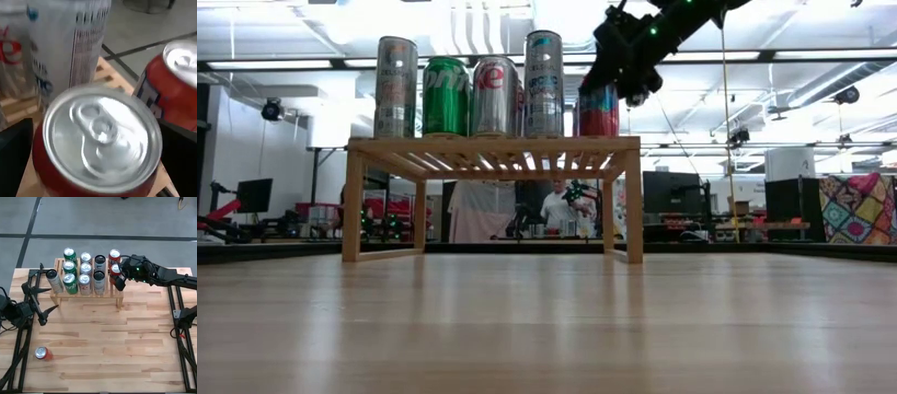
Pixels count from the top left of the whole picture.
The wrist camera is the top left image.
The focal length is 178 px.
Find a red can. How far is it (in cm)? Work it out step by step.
Pixel: (101, 131)
Edges: (34, 140), (162, 140)
Span in pixels = 162 - 34 = 128 px
True span ≈ 5.7 cm
Distance from the camera = focal length · true span / span in pixels = 178 · 5.7 / 128 = 7.9 cm
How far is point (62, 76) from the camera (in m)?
0.135
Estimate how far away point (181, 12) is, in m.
2.933
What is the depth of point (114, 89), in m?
0.092
